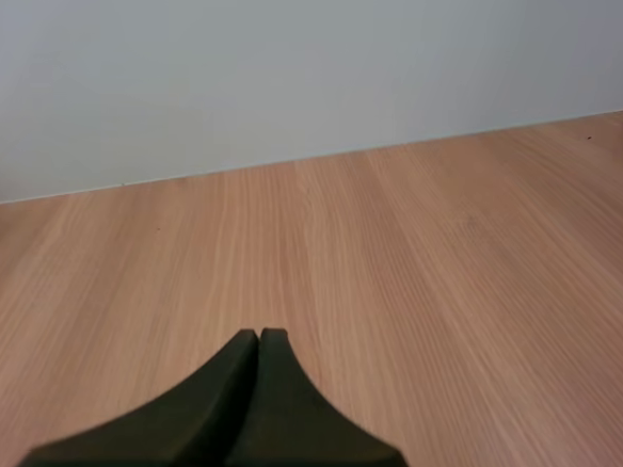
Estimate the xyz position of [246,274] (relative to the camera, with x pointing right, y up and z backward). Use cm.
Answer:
(-5.2, -3.3, -33.1)

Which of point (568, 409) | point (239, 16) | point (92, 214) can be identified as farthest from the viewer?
point (92, 214)

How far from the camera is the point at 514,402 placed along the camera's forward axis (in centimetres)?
22.2

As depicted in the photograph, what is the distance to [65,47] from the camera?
0.39m

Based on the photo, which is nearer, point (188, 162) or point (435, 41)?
point (435, 41)

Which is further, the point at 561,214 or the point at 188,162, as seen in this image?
the point at 188,162

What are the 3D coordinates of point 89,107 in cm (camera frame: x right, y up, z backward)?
(-23.1, 13.1, -42.3)

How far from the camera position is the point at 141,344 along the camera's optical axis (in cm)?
28.4

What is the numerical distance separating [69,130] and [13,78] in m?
0.07

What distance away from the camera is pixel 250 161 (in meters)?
0.48

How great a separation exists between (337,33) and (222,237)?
233mm

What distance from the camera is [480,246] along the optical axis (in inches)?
12.93

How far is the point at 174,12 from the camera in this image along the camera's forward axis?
38.1cm

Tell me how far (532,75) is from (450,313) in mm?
334

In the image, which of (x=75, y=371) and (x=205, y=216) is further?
(x=205, y=216)

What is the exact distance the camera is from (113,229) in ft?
1.34

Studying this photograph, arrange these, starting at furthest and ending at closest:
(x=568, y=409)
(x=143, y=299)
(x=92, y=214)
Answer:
(x=92, y=214), (x=143, y=299), (x=568, y=409)

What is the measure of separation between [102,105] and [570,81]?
20.29 inches

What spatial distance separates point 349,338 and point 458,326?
2.78 inches

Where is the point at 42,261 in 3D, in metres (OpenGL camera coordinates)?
(-0.249, -0.026, -0.377)

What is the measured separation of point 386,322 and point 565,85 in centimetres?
38.7

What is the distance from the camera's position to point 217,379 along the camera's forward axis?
0.266 feet

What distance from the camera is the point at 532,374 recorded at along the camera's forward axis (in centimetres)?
23.4
